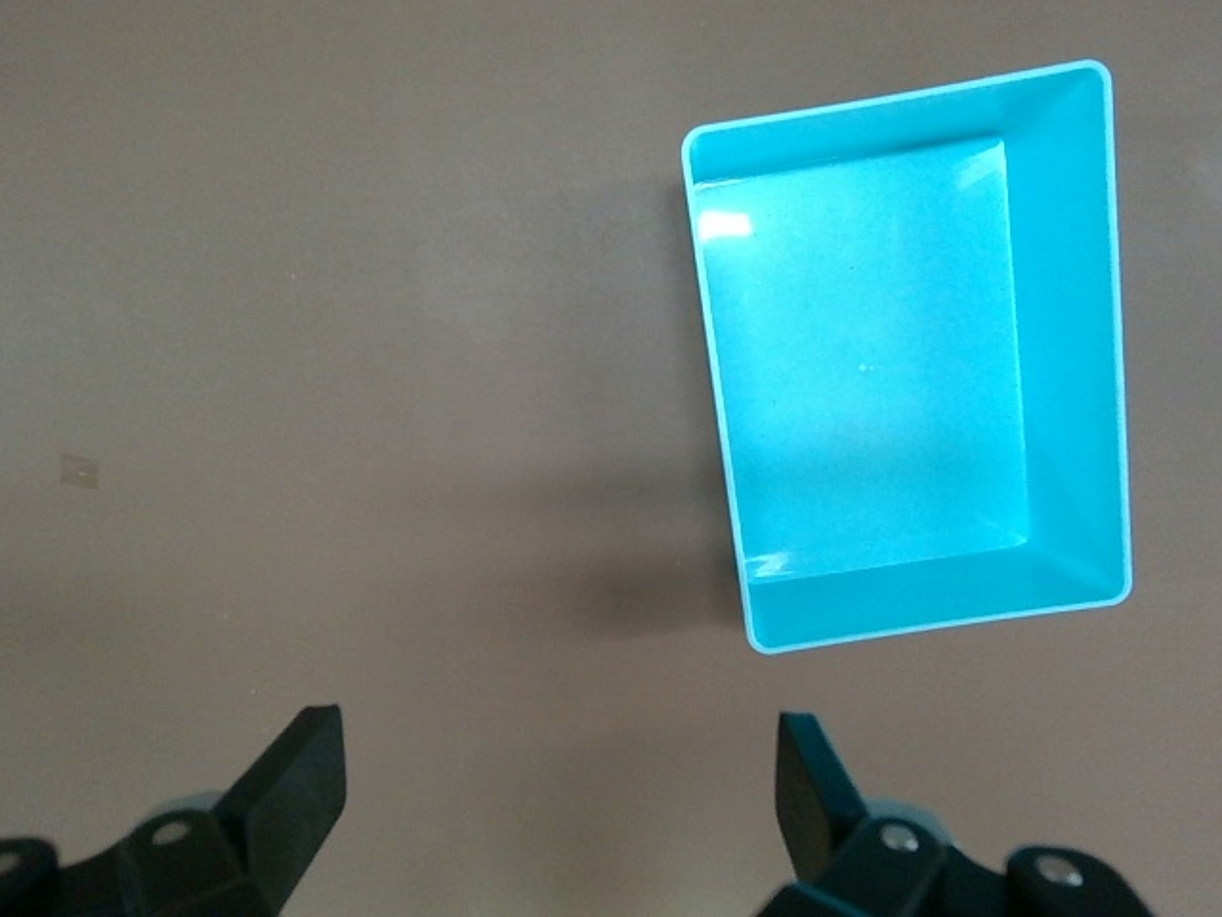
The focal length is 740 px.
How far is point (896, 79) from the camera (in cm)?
50.1
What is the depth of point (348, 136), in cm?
51.6
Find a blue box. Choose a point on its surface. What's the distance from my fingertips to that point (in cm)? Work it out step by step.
Where the fingertips would meet: pixel (567, 730), depth ≈ 16.4 cm
Blue box: pixel (909, 253), depth ≈ 52.0 cm
Forward = object depth − fingertip depth = 52.0 − 16.4 = 35.6 cm
Right of the fingertips ≈ 21.9 cm
Down from the fingertips ≈ -20.7 cm
Total distance = √(forward² + right² + down²) = √(35.6² + 21.9² + (-20.7)²) = 46.6 cm
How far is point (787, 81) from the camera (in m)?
0.503
